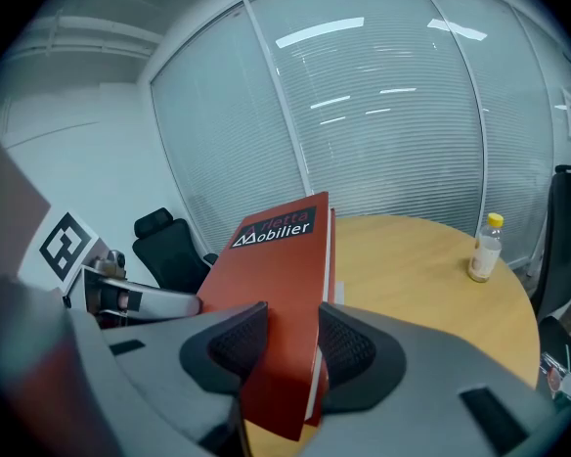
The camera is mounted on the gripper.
Q: In terms of distance from the camera, by what margin does the point at (407, 123) exceed the point at (369, 276) in centimetres?
A: 12.6 centimetres
Q: depth from camera for the point at (230, 181)
(Unit: centimetres)
A: 94.8 centimetres
Q: If you measured straight from the point at (230, 181) to the point at (255, 169) with a ruler, what would you get in centimetres?
A: 21.4 centimetres
Q: What's the z-distance of the point at (406, 119) from the camera in centimetres?
A: 49.6 centimetres
